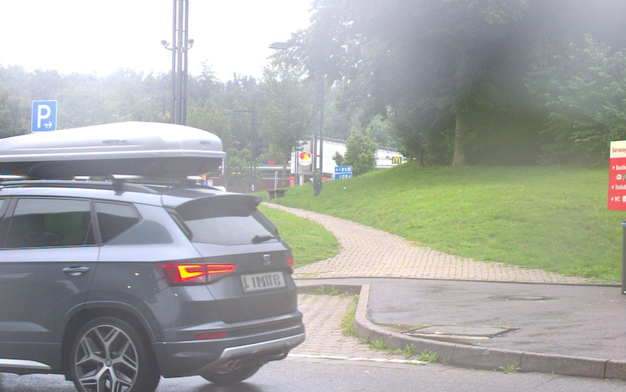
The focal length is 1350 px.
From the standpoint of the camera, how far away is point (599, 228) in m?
28.6

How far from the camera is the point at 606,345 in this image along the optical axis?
39.3 feet

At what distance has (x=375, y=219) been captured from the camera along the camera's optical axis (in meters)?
35.1

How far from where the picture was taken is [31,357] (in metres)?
9.48

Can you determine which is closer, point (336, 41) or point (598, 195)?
point (598, 195)

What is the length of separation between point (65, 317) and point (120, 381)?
1.98ft

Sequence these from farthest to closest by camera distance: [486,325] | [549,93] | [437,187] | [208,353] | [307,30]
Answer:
[307,30] → [549,93] → [437,187] → [486,325] → [208,353]

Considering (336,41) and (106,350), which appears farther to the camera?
(336,41)

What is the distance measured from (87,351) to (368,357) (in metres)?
4.03

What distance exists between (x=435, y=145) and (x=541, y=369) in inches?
1555

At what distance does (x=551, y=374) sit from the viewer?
1105 cm

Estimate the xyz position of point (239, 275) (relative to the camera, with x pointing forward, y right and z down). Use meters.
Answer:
(9.03, -0.49, 0.53)

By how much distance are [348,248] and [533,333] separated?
1253 centimetres

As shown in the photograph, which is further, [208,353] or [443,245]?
[443,245]

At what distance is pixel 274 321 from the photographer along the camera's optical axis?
9240mm

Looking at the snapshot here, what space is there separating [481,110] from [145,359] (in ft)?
124

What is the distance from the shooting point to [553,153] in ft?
163

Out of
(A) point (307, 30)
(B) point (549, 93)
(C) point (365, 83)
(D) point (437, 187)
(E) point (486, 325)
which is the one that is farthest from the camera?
(C) point (365, 83)

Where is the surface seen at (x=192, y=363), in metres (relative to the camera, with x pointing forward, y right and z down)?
(8.91, -0.80, 1.10)

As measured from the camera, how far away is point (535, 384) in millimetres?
10595

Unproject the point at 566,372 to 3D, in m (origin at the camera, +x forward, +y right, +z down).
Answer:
(10.91, 2.05, 1.41)

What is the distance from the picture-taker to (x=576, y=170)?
40585 mm

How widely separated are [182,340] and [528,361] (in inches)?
140
